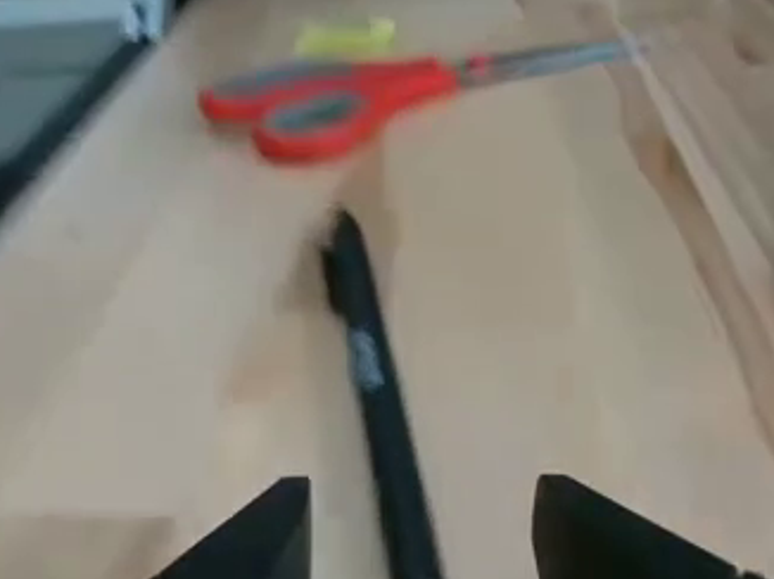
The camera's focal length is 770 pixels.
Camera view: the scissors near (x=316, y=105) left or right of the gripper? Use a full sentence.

Relative to the end effector, the scissors near (x=316, y=105) falls on the left.

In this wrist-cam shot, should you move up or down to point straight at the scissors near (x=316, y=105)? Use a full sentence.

For the fingers to point right at the scissors near (x=316, y=105), the wrist-cam view says move up.

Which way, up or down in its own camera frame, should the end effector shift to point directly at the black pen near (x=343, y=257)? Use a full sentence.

Going by the hand-eye camera, the hand must shift toward the black pen near (x=343, y=257) up.

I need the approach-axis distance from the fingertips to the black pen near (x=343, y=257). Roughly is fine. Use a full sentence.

Counting only the direction the gripper points, the black pen near (x=343, y=257) is ahead of the jaw tips by 11 cm.

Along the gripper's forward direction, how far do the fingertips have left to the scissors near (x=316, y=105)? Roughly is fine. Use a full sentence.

Looking down the gripper's axis, the fingertips are behind the scissors near (x=316, y=105) by 21 cm.

